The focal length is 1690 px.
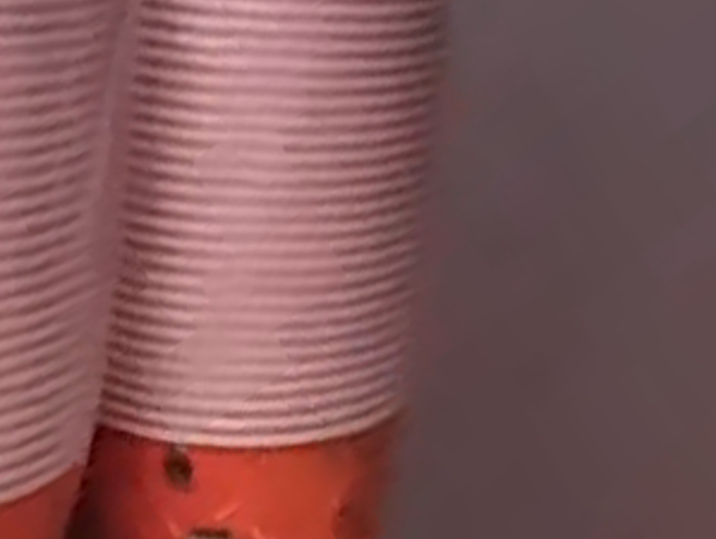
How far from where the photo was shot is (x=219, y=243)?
717 mm

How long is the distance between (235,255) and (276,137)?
0.174 feet

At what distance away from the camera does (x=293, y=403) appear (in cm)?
74.4

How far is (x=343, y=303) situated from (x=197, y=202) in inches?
3.08

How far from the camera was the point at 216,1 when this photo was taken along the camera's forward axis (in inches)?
27.04

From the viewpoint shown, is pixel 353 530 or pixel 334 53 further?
pixel 353 530

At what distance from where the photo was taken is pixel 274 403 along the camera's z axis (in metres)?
0.743

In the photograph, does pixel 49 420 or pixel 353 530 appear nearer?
pixel 49 420

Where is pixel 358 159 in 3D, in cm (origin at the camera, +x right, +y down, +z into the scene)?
(0.0, -4.7, 72.1)

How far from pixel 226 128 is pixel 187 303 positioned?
77 millimetres

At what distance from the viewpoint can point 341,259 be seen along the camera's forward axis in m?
0.730

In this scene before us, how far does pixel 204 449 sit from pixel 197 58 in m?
0.172

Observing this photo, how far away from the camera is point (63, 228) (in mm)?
671

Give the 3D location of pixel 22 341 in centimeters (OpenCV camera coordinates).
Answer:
(-12.9, 2.7, 66.7)

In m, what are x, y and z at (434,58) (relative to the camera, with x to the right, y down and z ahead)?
(0.033, -0.092, 0.734)

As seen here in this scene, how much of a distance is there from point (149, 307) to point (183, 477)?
0.081m

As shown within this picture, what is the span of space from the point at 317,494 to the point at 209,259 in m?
0.124

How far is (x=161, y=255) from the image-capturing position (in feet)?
2.349

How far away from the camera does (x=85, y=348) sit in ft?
2.316

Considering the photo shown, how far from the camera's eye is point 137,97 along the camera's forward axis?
0.694 meters
